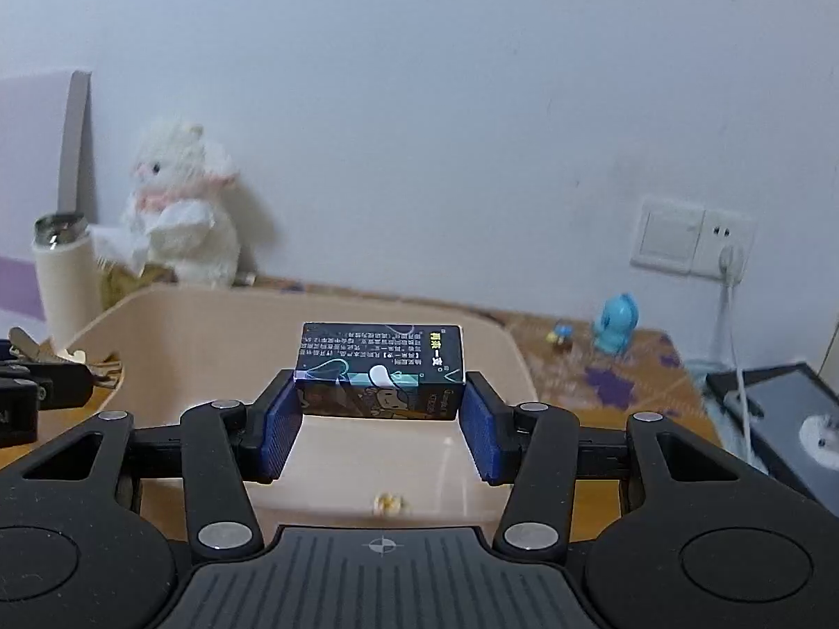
Suppose the picture is rotated 270 degrees counterclockwise. Is the blue figurine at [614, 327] then in the bottom or top half?
A: top
B: bottom
B
Which half of the photo should I crop off to remove the blue figurine, left or right?
A: left
B: right
B
